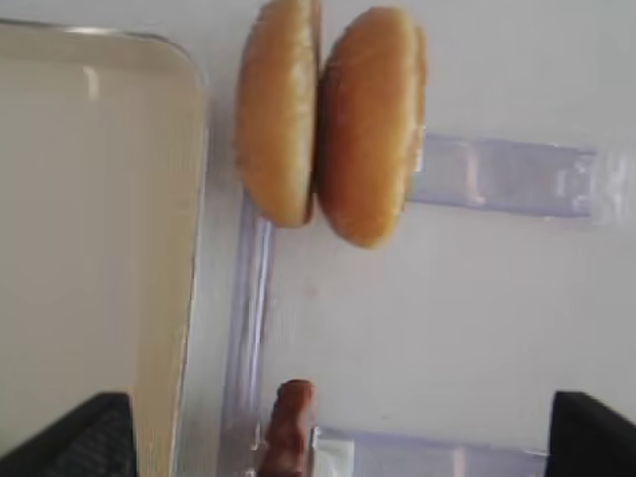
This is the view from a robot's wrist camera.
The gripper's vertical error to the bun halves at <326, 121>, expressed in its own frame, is 0.04m up.
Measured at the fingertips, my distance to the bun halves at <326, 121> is 0.14m.
